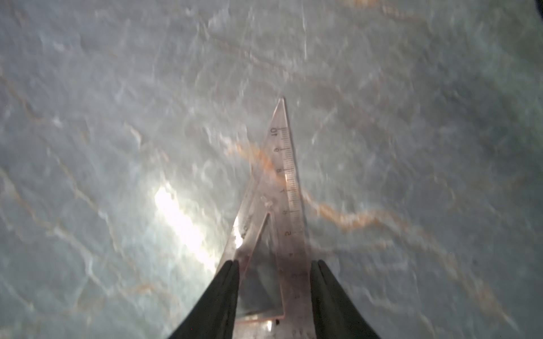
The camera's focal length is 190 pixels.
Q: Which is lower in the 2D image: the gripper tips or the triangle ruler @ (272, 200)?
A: the gripper tips
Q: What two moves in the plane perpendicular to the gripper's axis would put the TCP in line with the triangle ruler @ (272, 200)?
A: left by 0.0 inches, up by 1.1 inches
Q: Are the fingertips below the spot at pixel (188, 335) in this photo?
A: no
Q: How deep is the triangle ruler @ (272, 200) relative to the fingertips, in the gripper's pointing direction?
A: 0.8 inches
